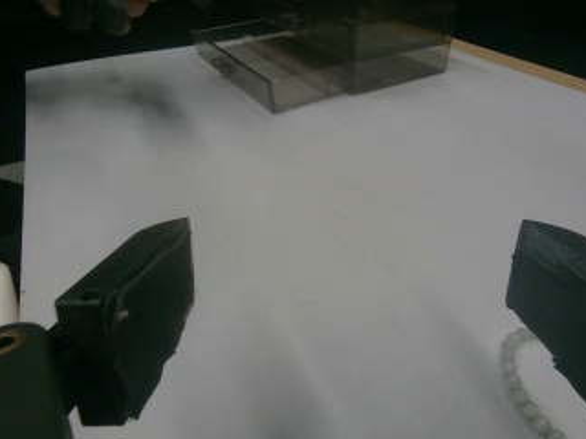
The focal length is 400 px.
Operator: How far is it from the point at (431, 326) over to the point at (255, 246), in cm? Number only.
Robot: 10.6
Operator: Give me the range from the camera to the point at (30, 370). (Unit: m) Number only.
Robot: 0.057
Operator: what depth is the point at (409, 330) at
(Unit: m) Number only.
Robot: 0.183
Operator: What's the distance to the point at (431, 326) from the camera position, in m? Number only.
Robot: 0.184
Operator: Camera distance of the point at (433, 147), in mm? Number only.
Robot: 314
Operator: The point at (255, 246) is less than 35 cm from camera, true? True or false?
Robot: True.
